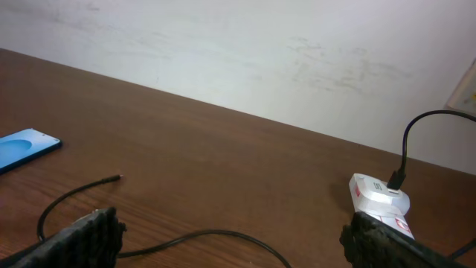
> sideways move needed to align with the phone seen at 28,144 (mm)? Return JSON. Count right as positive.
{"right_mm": -323}
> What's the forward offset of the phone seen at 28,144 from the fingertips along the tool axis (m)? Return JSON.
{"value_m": 0.255}
